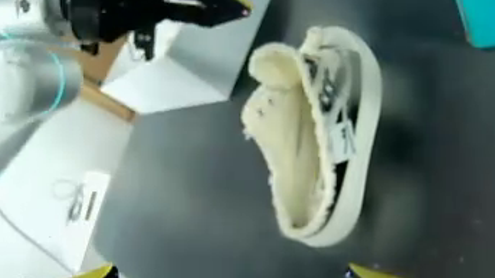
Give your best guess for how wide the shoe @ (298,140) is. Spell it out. thirteen centimetres
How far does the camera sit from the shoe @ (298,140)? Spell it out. thirty-two centimetres
